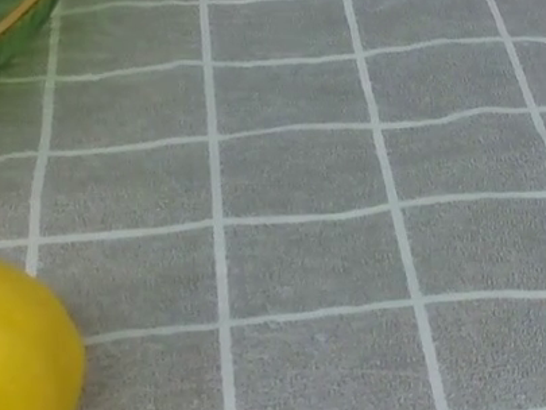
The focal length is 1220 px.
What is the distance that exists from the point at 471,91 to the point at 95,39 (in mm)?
123

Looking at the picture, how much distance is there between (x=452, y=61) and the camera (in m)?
0.39

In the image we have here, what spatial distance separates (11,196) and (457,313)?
0.13 m

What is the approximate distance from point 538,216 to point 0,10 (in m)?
0.19

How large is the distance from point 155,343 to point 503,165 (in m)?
0.11

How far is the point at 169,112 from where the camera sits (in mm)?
371

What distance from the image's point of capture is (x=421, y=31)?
399 millimetres

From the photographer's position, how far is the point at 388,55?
38.9 cm

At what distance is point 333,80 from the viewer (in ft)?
1.25

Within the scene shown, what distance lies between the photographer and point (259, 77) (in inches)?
15.13

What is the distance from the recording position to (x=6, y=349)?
0.24 metres

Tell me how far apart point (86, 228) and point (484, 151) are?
0.11m

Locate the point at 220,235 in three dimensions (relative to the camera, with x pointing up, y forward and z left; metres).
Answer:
(-0.008, 0.327, 0.014)

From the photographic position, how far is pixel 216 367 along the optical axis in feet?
0.95

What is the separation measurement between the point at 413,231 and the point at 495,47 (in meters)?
0.10

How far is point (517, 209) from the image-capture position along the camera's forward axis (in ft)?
1.07

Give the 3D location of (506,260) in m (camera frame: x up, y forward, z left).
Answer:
(-0.014, 0.312, -0.060)

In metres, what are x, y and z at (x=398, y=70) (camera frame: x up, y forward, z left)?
(0.042, 0.383, -0.039)
